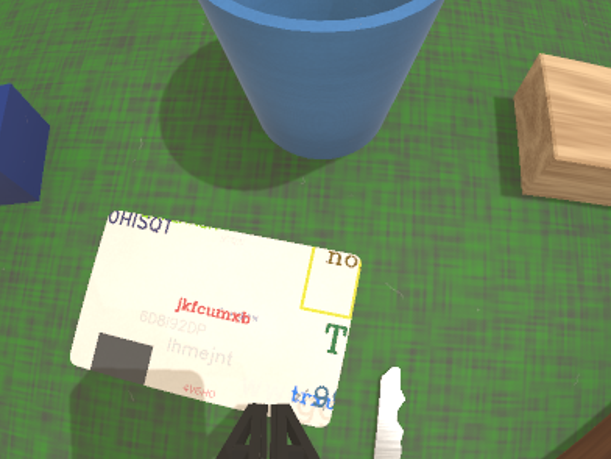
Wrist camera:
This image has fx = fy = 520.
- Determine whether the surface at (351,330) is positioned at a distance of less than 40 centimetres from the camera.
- yes
